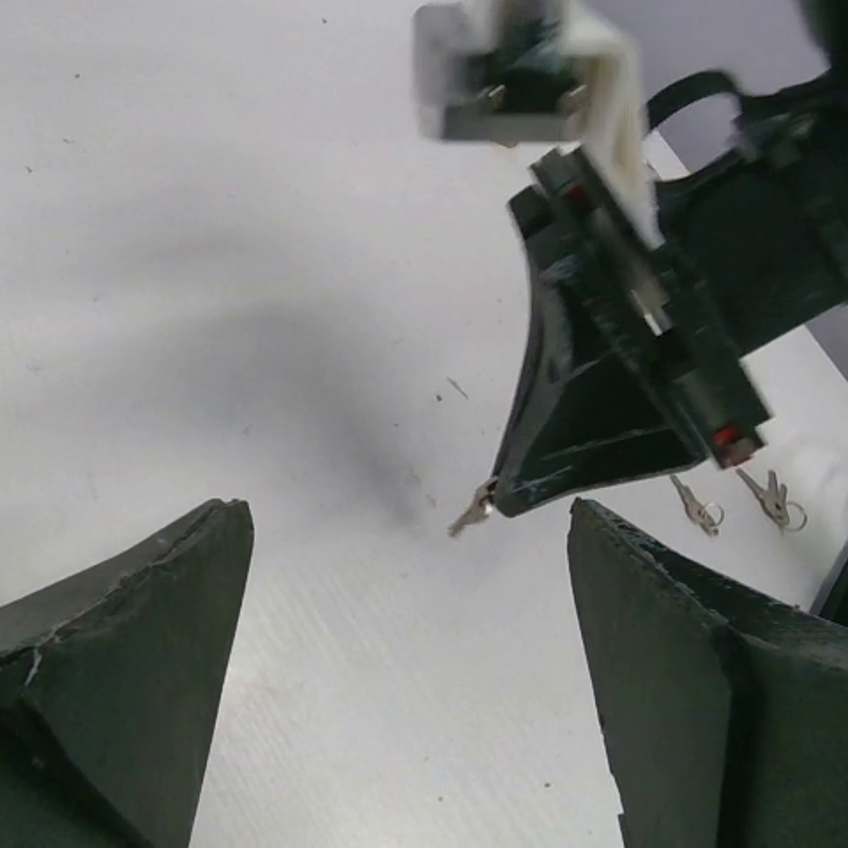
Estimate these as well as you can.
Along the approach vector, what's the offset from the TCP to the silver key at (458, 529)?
Estimated 3.5 in.
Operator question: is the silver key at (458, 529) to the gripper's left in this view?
no
